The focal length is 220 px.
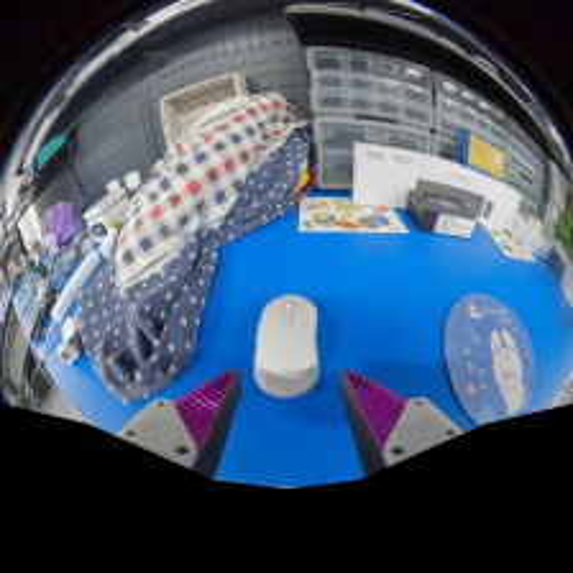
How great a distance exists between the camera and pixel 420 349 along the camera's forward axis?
21.6cm

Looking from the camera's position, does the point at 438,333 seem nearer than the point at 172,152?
Yes

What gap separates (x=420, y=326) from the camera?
0.236 meters

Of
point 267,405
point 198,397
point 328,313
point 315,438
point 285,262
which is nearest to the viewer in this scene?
point 198,397

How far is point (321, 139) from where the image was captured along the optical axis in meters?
0.412

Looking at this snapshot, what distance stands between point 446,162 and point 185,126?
715 mm

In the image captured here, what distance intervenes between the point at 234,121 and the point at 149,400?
45.0 centimetres

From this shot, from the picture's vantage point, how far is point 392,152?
0.352m

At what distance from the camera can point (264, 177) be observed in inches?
14.43

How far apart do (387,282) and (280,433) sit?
234 millimetres

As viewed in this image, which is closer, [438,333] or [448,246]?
[438,333]

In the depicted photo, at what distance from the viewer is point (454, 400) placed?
6.41 inches

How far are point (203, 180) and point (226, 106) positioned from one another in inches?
9.75

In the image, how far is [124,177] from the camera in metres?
0.650

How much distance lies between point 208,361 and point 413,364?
0.226 metres

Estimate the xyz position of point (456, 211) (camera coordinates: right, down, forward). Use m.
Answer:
(0.349, -0.154, 0.340)

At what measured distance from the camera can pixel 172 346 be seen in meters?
0.213

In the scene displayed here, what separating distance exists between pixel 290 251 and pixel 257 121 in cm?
26.4

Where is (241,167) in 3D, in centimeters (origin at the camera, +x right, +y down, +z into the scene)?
(-7.6, -20.0, 33.6)

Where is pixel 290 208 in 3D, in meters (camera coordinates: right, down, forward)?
(0.007, -0.165, 0.458)

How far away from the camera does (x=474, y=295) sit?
25.1 centimetres

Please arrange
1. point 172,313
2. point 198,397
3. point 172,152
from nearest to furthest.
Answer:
point 198,397, point 172,313, point 172,152

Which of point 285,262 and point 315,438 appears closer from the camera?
point 315,438
